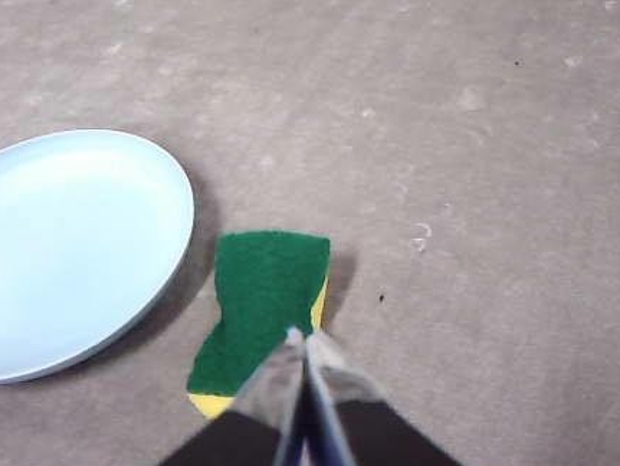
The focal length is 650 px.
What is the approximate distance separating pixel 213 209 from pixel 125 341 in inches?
4.26

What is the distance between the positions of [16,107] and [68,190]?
0.452ft

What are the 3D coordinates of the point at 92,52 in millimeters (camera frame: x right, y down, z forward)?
(-196, -163, 584)

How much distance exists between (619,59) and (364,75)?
18.8 centimetres

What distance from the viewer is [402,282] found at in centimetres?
37.9

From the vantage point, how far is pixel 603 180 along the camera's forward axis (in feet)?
1.343

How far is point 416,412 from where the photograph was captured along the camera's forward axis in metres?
0.327

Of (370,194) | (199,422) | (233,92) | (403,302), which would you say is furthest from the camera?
(233,92)

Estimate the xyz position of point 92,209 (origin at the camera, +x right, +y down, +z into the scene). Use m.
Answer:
(-0.149, -0.016, 0.444)

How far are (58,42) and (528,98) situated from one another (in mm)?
422

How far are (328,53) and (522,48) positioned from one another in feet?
0.504

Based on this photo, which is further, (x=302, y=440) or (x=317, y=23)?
(x=317, y=23)

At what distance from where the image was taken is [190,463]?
0.081 m

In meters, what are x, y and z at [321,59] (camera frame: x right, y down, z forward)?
(0.009, -0.143, 0.532)

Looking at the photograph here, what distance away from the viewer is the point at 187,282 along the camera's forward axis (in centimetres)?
39.9

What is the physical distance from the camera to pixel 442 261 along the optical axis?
38.5 cm

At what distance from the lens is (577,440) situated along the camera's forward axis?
1.010 ft

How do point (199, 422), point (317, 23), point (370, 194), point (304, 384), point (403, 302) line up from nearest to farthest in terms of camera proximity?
point (304, 384) → point (199, 422) → point (403, 302) → point (370, 194) → point (317, 23)

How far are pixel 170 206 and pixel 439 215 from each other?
17.5cm

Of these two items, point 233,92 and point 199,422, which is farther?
point 233,92

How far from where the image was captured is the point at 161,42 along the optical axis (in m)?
0.580

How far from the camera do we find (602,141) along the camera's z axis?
0.431 metres
